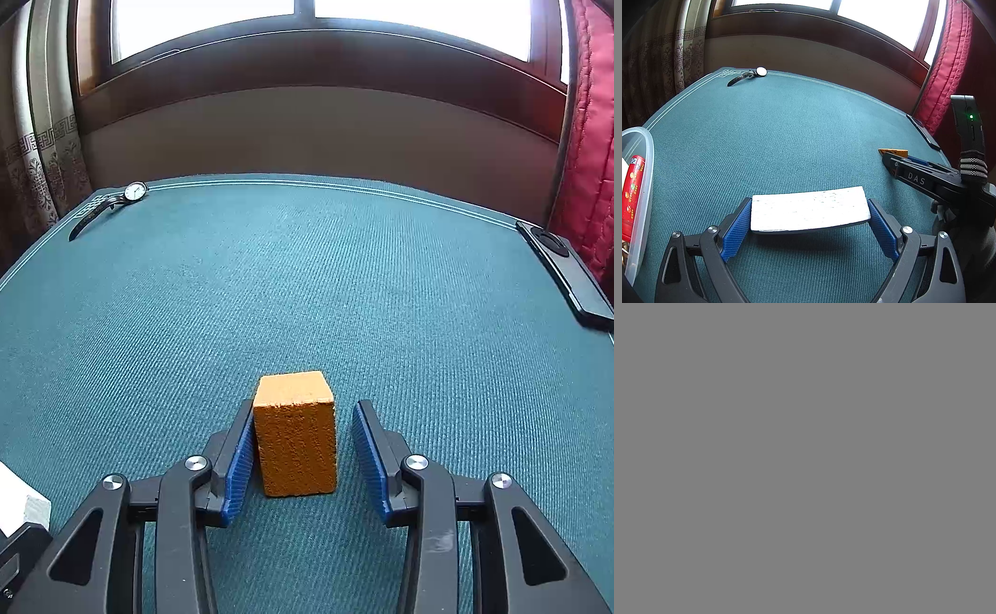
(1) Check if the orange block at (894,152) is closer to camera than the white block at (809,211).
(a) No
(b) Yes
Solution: (a) No
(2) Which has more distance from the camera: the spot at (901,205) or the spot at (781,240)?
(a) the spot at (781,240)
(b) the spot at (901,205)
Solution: (b) the spot at (901,205)
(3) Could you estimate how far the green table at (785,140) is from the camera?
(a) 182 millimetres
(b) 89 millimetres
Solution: (a) 182 millimetres
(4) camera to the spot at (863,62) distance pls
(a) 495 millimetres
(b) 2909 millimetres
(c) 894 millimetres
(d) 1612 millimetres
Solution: (a) 495 millimetres
